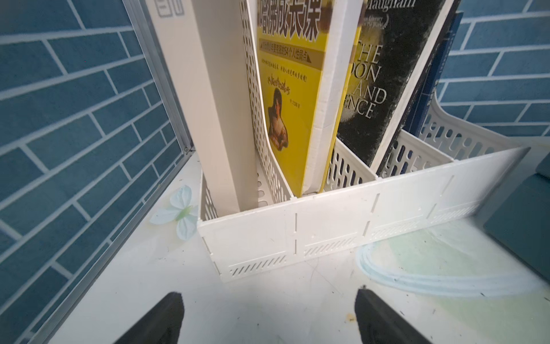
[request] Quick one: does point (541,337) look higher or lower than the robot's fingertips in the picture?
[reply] lower
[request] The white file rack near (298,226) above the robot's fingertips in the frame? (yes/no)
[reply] yes
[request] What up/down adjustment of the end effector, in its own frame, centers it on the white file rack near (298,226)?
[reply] down: 31mm
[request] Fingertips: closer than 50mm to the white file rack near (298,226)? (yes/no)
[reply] no
